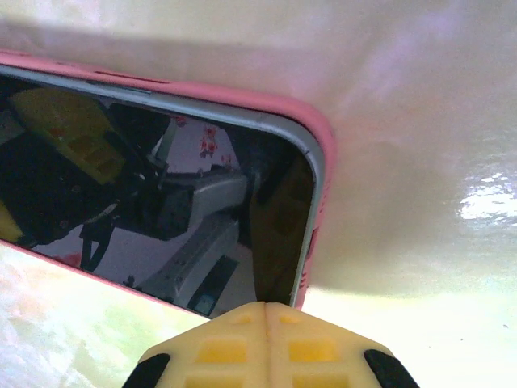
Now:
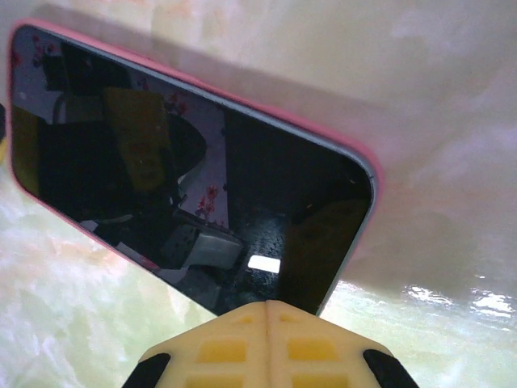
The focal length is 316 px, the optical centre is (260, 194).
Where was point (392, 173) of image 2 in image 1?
[316, 108]
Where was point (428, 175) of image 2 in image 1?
[358, 99]
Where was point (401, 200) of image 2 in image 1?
[336, 138]
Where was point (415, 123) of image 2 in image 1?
[324, 37]
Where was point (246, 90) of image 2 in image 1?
[126, 56]
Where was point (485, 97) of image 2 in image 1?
out of view
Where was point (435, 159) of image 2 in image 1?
[361, 76]
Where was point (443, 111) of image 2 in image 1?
[353, 10]
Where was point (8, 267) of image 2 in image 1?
out of view
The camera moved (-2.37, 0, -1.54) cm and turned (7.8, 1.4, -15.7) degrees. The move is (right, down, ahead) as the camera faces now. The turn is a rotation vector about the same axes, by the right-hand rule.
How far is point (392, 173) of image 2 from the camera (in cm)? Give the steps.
Match in image 1: (316, 108)
Lens distortion: small
Corrected for the turn = (316, 108) rotated by (-7.8, -1.4, 15.7) degrees = (322, 169)
Shift in x = 322 − 392 = -70 px
Pixels from centre = 322 − 260 = 62 px
Depth = (focal length × move right − pixels from centre × move ahead) / shift = (316 × (-2.37) − 62 × (-1.54)) / (-70) = (-748.92 − (-95.48)) / (-70) = -653.44 / (-70) = 9.3 cm
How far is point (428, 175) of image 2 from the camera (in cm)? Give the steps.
Match in image 1: (358, 99)
Lens distortion: small
Corrected for the turn = (358, 99) rotated by (-7.8, -1.4, 15.7) degrees = (363, 172)
Shift in x = 363 − 428 = -65 px
Pixels from centre = 363 − 260 = 103 px
Depth = (focal length × move right − pixels from centre × move ahead) / shift = (316 × (-2.37) − 103 × (-1.54)) / (-65) = (-748.92 − (-158.62)) / (-65) = -590.3 / (-65) = 9.1 cm
